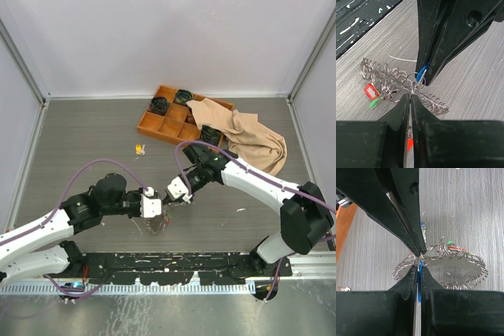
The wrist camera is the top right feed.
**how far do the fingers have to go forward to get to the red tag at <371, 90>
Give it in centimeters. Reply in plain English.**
In the gripper's forward direction, the gap from the tips to the red tag at <371, 90> measures 7.1cm.

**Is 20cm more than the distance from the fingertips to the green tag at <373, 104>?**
Yes.

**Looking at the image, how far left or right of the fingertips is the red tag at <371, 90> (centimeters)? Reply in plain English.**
To be in line with the red tag at <371, 90>, the fingertips should slide 7.2cm to the left.

